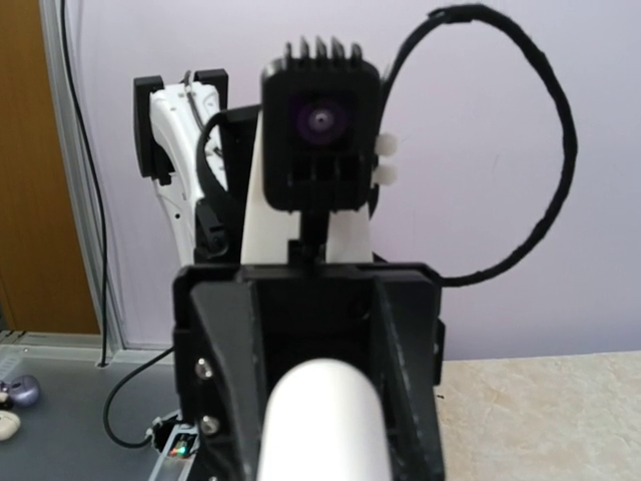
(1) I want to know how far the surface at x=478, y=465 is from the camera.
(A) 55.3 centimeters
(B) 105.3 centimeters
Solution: A
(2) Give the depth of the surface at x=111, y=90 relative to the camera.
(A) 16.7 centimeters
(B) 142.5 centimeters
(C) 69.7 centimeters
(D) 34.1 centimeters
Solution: C
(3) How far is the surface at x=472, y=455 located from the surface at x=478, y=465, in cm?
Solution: 1.8 centimeters
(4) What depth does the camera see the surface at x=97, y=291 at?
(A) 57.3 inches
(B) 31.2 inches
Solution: B
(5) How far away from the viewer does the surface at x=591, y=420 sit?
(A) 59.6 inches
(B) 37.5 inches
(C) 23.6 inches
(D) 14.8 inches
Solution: C
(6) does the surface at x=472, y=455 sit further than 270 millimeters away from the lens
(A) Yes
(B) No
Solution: A
